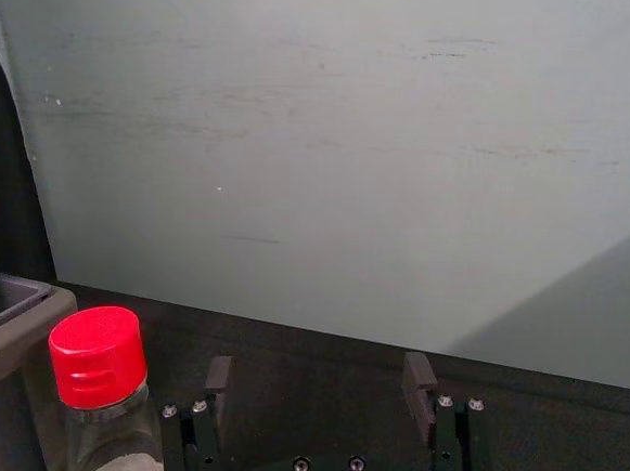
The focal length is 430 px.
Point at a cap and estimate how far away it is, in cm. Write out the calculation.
Pixel: (95, 345)
Opposite edges: (88, 308), (108, 405)
Apparent span = sqrt((108 - 88)^2 + (405 - 308)^2) = 99 px
True span: about 3.4 cm
Distance = focal length * true span / apparent span = 430 * 3.4 / 99 = 14.8 cm
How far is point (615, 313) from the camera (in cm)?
62.4
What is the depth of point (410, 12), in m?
0.575
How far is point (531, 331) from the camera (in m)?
0.672
